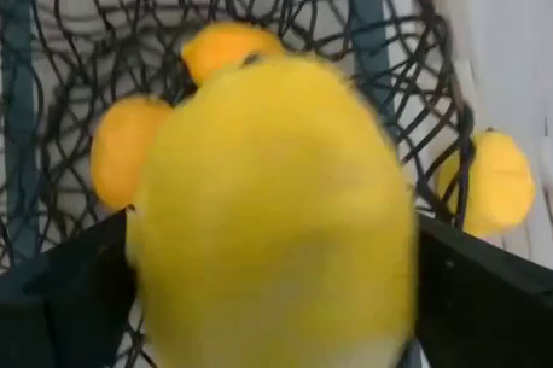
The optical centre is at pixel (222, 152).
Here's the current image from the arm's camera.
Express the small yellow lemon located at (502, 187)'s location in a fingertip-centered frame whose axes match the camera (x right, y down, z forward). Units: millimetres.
(161, 2, 132)
